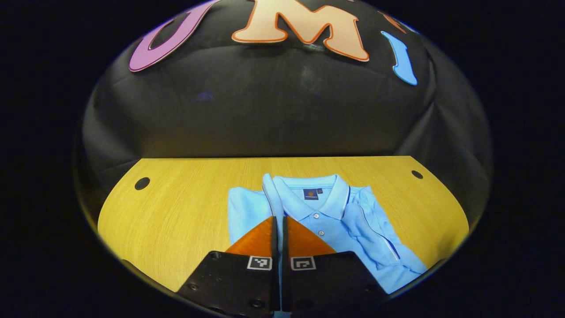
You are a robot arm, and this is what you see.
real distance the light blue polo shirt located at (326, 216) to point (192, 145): 0.332 m.
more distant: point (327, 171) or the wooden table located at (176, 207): Point (327, 171).
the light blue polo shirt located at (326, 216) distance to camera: 0.193 m.
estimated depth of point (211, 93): 0.230 m.
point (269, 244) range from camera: 0.087 m.
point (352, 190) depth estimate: 0.248 m.
